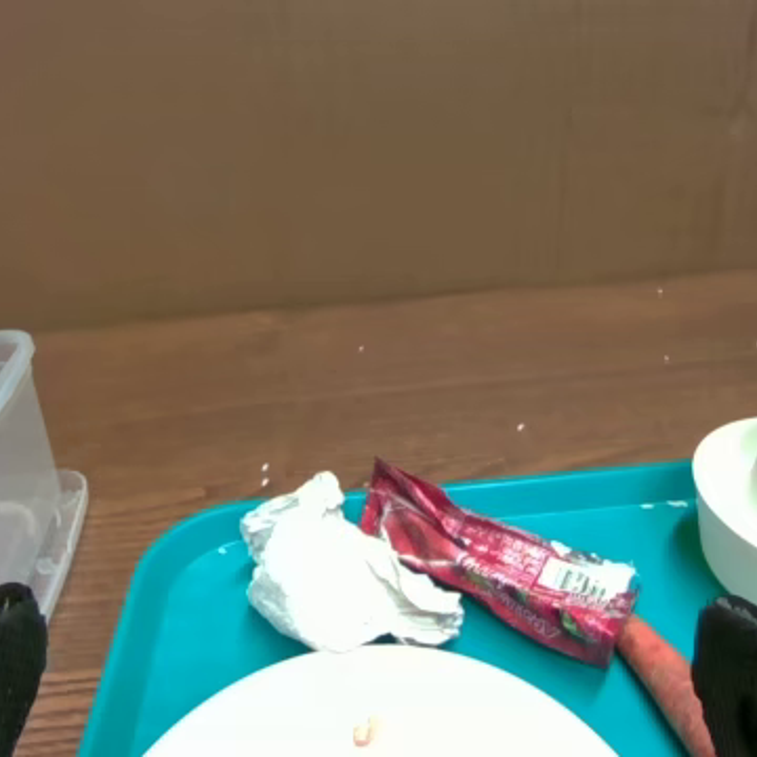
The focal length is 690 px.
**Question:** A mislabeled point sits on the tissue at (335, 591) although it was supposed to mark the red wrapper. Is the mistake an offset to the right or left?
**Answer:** left

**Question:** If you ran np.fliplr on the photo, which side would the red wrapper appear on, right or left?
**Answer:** left

